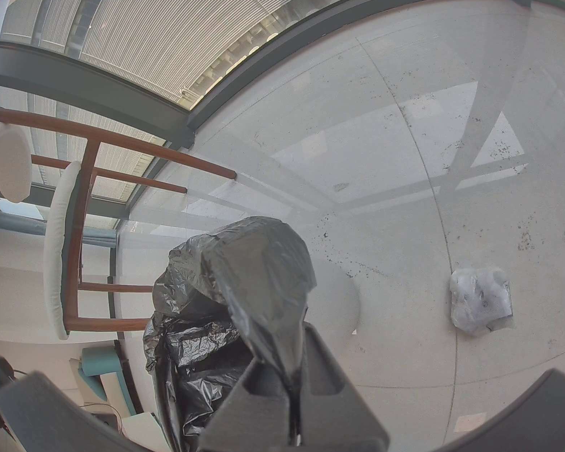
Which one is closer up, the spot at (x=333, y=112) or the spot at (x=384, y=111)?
spot at (x=384, y=111)
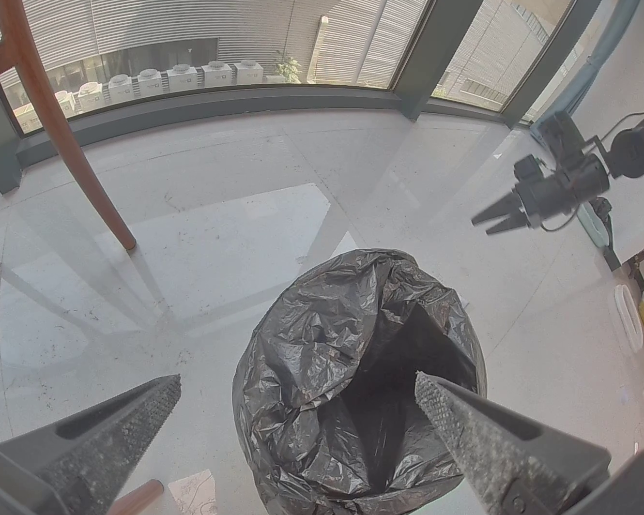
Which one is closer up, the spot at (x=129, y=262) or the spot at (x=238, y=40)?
spot at (x=129, y=262)
